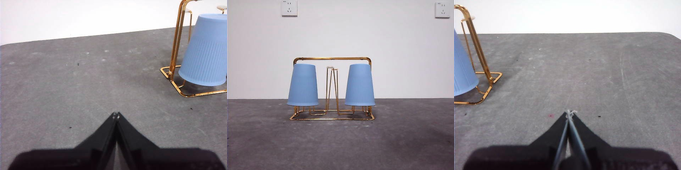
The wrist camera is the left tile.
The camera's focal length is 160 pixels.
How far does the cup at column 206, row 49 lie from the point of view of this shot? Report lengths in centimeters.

25.9 cm, roughly.

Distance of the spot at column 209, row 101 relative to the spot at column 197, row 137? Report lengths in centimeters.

Estimated: 9.8 cm.

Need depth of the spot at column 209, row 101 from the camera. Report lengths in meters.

That's 0.308 m.

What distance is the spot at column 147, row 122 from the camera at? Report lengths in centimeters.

About 27.2 cm.

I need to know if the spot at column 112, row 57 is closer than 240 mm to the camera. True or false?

False

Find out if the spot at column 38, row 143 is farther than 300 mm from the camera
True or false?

False

